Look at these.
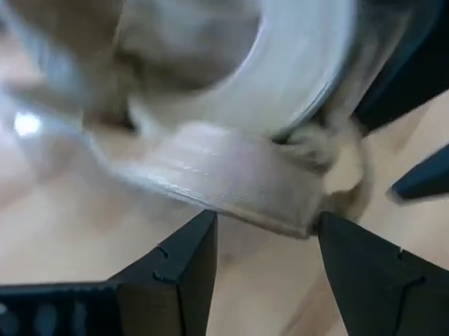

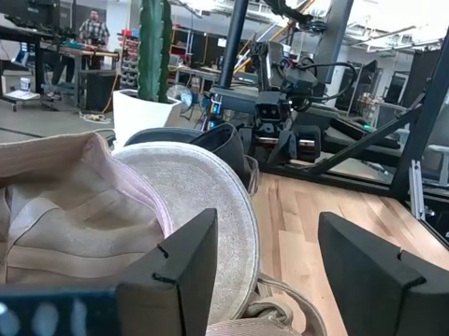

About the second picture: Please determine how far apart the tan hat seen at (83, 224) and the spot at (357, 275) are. The tan hat seen at (83, 224) and the spot at (357, 275) sit about 21 centimetres from each other.
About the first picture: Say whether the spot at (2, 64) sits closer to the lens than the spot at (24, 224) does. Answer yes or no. No
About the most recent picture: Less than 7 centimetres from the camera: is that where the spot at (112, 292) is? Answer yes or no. Yes
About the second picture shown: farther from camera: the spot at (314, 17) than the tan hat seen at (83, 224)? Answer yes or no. Yes
